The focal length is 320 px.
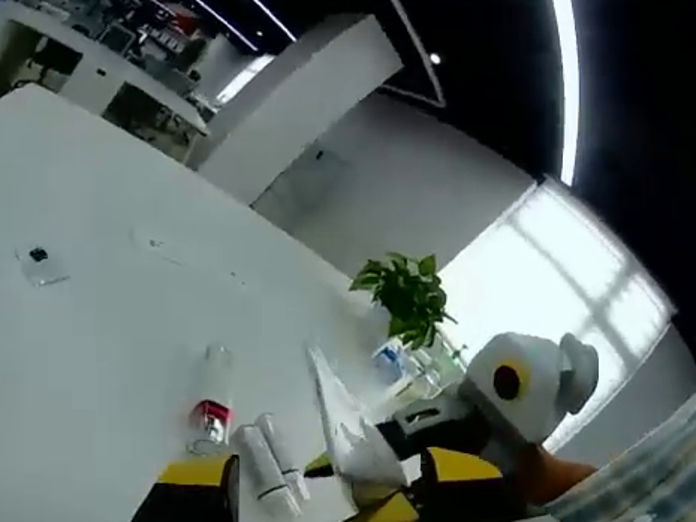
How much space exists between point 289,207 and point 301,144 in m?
0.903

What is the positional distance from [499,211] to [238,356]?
2574 millimetres

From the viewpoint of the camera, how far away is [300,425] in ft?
1.386

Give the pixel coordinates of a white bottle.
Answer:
(267, 459)

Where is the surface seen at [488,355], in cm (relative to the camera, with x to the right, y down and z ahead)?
(9.5, 5.9, 18.9)

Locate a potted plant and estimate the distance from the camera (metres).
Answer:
[407,292], 1.066 metres

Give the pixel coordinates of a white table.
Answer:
(12,368)

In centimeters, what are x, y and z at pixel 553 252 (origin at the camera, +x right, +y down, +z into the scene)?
(164.6, -13.7, 216.3)

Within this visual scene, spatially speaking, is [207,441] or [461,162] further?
[461,162]

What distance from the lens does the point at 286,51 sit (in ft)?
8.337

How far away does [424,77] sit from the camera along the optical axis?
2900mm

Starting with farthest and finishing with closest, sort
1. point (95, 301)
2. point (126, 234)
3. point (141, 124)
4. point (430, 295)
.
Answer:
1. point (141, 124)
2. point (430, 295)
3. point (126, 234)
4. point (95, 301)

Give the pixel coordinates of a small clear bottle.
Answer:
(208, 400)

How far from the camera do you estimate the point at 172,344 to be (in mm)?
342

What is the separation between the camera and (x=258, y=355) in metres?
0.486

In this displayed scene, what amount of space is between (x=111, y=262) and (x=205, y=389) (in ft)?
0.753

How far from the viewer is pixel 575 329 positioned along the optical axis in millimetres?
1887

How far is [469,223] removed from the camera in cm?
256.5

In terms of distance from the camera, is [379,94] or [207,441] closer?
[207,441]

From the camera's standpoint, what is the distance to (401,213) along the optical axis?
2899 mm

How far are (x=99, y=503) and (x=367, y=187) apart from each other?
3.223 metres
